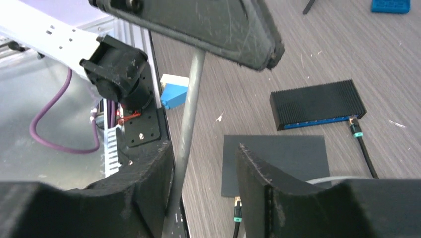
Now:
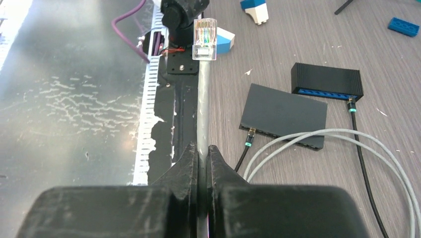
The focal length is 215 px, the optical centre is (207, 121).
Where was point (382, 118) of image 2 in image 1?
[400, 132]
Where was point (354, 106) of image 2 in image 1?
[359, 128]
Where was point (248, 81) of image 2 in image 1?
[222, 130]
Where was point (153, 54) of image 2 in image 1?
[110, 127]
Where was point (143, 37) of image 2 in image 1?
[95, 110]
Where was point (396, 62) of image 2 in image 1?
[395, 52]
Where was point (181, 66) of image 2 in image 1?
[141, 135]
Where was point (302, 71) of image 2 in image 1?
[281, 102]
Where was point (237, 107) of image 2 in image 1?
[216, 168]
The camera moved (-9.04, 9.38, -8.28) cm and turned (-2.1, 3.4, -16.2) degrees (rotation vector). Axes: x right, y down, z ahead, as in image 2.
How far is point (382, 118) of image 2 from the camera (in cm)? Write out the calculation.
Same point in image 1: (400, 132)
Lens distortion: small
Corrected for the turn = (400, 132) rotated by (2.1, -3.4, 16.2) degrees = (368, 173)
Disparity in y = 173 - 118 = 55 px
Pixels from centre = 173 - 121 = 52 px
Depth = (focal length * move down - pixels from centre * move ahead) / disparity = (215 * 9.38 - 52 * (-8.28)) / 55 = (2016.7 - (-430.56)) / 55 = 2447.26 / 55 = 44.5 cm
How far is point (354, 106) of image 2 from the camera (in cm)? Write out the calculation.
Same point in image 1: (359, 128)
Lens distortion: small
Corrected for the turn = (359, 128) rotated by (2.1, -3.4, 16.2) degrees = (334, 159)
Disparity in y = 159 - 106 = 53 px
Pixels from centre = 159 - 121 = 38 px
Depth = (focal length * move down - pixels from centre * move ahead) / disparity = (215 * 9.38 - 38 * (-8.28)) / 53 = (2016.7 - (-314.64)) / 53 = 2331.34 / 53 = 44.0 cm
